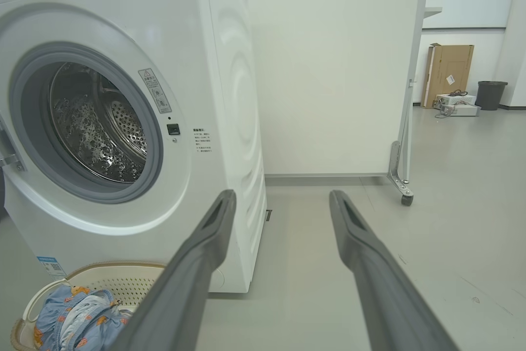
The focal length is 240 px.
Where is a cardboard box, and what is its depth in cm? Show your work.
Location: (449, 57)
Edges: (425, 73), (467, 79)
Apparent size = sqrt((467 - 425)**2 + (79 - 73)**2) = 42 px
True size ~ 44.9 cm
Depth = focal length * true size / apparent size = 240 * 44.9 / 42 = 256.6 cm
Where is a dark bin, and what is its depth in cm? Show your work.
Location: (490, 88)
Edges: (489, 109), (493, 81)
Apparent size = sqrt((493 - 489)**2 + (109 - 81)**2) = 28 px
True size ~ 26.4 cm
Depth = focal length * true size / apparent size = 240 * 26.4 / 28 = 226.3 cm
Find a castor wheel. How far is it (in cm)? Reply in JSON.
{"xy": [406, 199], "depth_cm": 97.1}
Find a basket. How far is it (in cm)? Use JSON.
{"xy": [127, 278], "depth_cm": 59.4}
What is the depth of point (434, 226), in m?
0.85
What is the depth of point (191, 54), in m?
0.37
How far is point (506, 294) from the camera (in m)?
0.59
